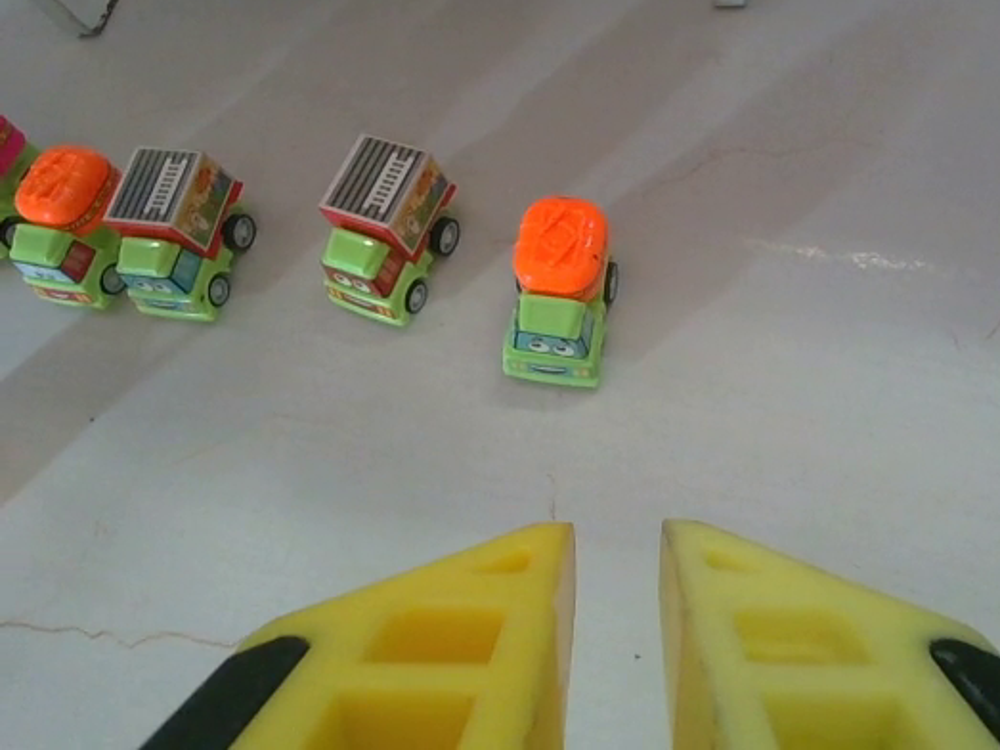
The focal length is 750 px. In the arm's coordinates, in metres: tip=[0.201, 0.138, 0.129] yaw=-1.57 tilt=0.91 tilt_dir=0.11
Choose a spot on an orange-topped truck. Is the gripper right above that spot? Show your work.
Orange-topped truck: pixel (566, 272)
Where the gripper would land: (678, 604)
Offset right in the picture ≈ -0.026 m
Offset up in the picture ≈ 0.084 m
Picture right, in the arm's axes = (cos(yaw), sin(yaw)) = (cos(-1.57), sin(-1.57)) = (0.001, -1.000)
Picture up, in the arm's axes = (-sin(yaw), cos(yaw)) = (1.000, 0.001)
Move = offset right × picture right + offset up × picture up = -0.026 × (0.001, -1.000) + 0.084 × (1.000, 0.001) = (0.084, 0.026) m
Target = tip + move = (0.201, 0.138) + (0.084, 0.026) = (0.285, 0.164) m
Length of the move = √(0.084² + 0.026²) = 0.088 m
Lined up (within 0.02 m)? 0.088 ≥ 0.02, so no
